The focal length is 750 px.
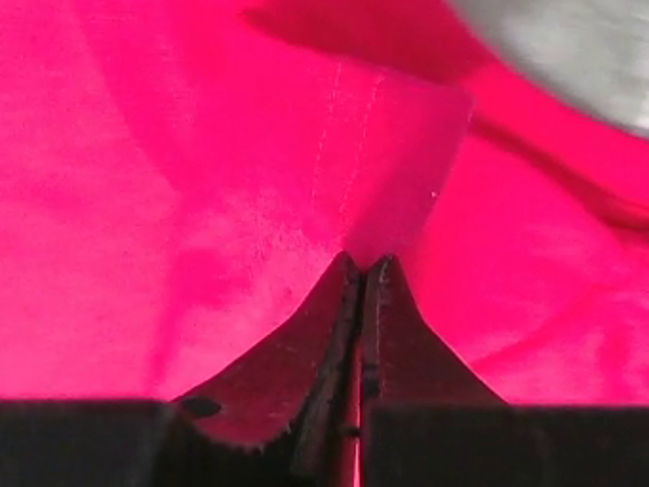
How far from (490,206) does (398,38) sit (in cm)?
4.9

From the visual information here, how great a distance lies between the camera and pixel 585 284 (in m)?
0.190

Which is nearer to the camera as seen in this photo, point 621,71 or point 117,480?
point 117,480

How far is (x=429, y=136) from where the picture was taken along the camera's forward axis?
0.141 meters

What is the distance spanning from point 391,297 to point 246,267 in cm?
10.0

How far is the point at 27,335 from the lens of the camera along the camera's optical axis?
0.245 m

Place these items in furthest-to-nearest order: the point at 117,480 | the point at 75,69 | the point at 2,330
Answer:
the point at 2,330 → the point at 75,69 → the point at 117,480

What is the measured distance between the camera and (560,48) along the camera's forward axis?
0.520 ft

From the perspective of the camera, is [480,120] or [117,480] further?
[480,120]

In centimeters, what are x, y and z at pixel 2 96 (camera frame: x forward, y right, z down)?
(19.0, -7.9, -3.7)

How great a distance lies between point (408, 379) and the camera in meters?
0.086

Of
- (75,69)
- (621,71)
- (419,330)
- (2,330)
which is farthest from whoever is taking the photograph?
(2,330)

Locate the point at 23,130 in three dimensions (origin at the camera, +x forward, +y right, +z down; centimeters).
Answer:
(19.5, -7.6, -2.9)

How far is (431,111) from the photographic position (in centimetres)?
14.0

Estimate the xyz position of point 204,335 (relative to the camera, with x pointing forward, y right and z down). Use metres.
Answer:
(0.232, -0.036, 0.027)

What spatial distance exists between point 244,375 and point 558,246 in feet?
0.392

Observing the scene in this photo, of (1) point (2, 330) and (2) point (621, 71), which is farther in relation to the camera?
(1) point (2, 330)

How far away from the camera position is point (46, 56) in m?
0.182

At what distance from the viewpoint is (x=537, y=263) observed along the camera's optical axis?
0.191 m

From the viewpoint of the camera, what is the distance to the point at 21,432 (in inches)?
1.39

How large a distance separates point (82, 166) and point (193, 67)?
0.149ft

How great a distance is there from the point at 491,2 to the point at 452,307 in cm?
8.5

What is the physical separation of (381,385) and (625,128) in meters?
0.114
